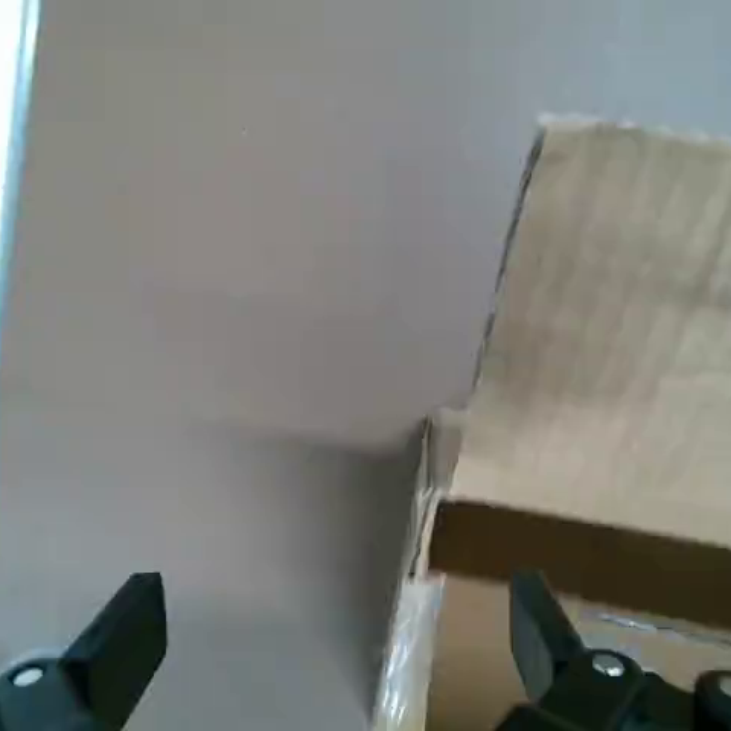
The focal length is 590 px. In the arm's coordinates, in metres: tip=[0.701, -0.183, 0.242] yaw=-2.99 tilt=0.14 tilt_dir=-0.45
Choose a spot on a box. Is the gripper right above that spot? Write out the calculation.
Box: at (652, 442)
Where the gripper would land: (403, 437)
Offset right in the picture ≈ 0.084 m
Offset up in the picture ≈ 0.034 m
Picture right, in the arm's axes = (cos(yaw), sin(yaw)) = (cos(-2.99), sin(-2.99)) = (-0.989, -0.151)
Picture up, in the arm's axes = (-sin(yaw), cos(yaw)) = (0.151, -0.989)
Move = offset right × picture right + offset up × picture up = 0.084 × (-0.989, -0.151) + 0.034 × (0.151, -0.989) = (-0.078, -0.046) m
Target = tip + move = (0.701, -0.183) + (-0.078, -0.046) = (0.623, -0.229) m
Length of the move = √((-0.078)² + (-0.046)²) = 0.091 m
Lined up (within 0.02 m)? 0.091 ≥ 0.02, so no
